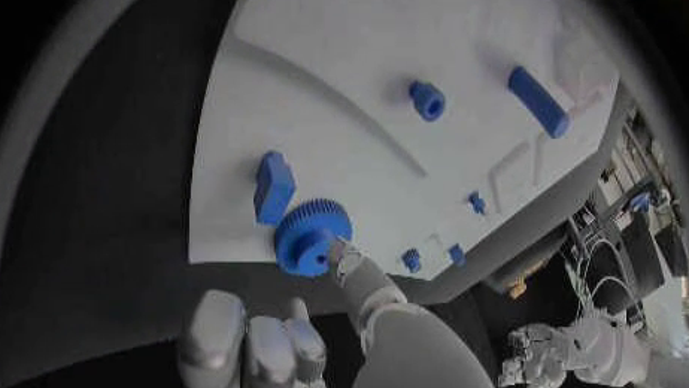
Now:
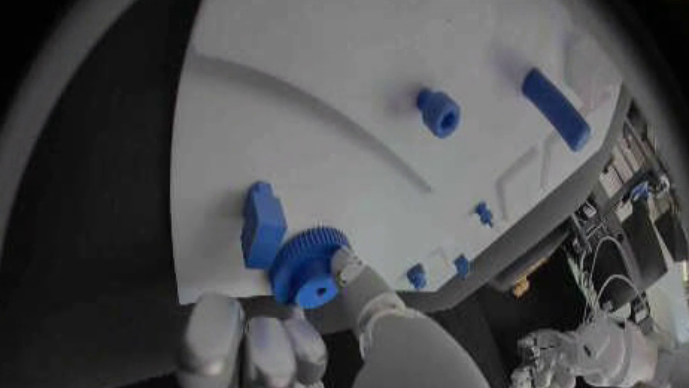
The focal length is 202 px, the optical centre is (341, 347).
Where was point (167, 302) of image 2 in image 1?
[178, 260]
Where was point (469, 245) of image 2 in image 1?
[463, 235]
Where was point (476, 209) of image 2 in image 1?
[469, 198]
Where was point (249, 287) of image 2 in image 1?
[256, 251]
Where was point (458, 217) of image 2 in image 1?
[452, 204]
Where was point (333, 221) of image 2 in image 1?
[335, 195]
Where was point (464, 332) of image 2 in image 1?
[459, 329]
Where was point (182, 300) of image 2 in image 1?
[192, 259]
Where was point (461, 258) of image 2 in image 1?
[456, 248]
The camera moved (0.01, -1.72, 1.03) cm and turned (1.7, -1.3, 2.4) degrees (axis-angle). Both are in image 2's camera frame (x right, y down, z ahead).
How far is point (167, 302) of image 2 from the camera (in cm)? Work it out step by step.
In image 1: (178, 260)
Lens distortion: too large to triangulate
Depth by eye ≈ 10.9 cm
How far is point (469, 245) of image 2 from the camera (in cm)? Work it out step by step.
In image 1: (463, 235)
Lens distortion: too large to triangulate
Depth by eye ≈ 23.2 cm
